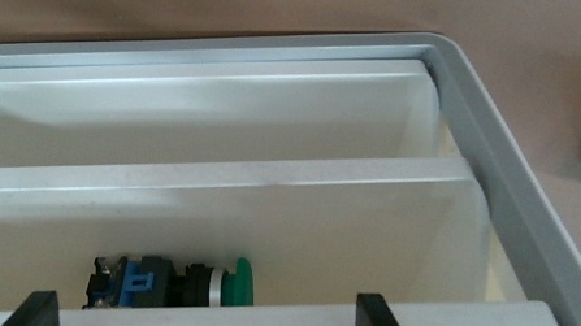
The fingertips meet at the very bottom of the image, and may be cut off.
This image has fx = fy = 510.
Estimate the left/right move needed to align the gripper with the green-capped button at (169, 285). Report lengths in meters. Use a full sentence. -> The horizontal offset in the image from the tool tip to the green-capped button at (169, 285) is 0.023 m left.
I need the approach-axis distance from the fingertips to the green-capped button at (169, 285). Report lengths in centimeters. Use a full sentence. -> The gripper's remaining advance to be level with the green-capped button at (169, 285) is 7.6 cm.
